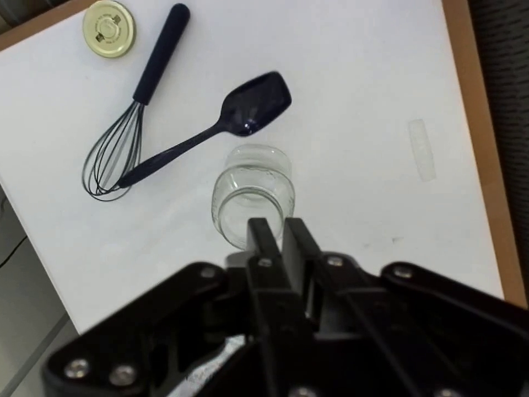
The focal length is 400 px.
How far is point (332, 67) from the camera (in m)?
0.48
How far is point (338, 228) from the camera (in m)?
0.54
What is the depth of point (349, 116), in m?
0.49
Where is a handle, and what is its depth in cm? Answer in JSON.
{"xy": [174, 18], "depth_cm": 47.4}
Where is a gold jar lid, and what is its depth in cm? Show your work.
Pixel: (108, 22)
Endpoints: (83, 28), (134, 28)
Span in pixels = 134 - 83 = 51 px
Actual span ≈ 6.6 cm
Distance from the camera = focal length × actual span / span in pixels = 400 × 6.6 / 51 = 51.8 cm
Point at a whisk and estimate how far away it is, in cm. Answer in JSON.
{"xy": [111, 161], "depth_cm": 56.3}
